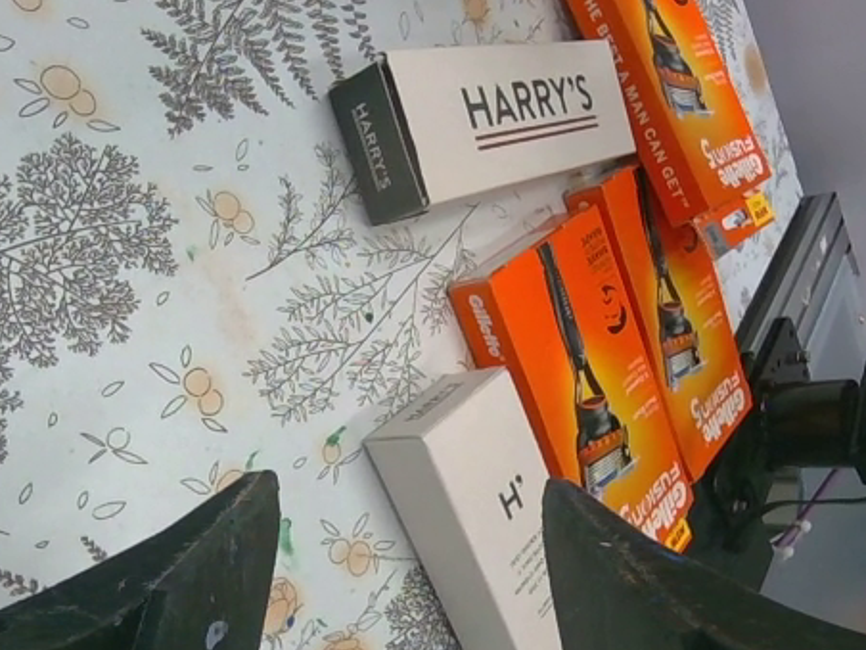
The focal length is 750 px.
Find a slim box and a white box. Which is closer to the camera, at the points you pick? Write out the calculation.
Slim box: pixel (667, 269), depth ≈ 42.5 cm
White box: pixel (441, 125), depth ≈ 27.9 cm
Comparison: 27.9 < 42.5
Answer: white box
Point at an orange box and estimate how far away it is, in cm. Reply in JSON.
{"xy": [543, 309], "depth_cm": 33.4}
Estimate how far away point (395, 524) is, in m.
0.298
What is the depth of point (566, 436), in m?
0.341
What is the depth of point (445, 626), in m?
0.313
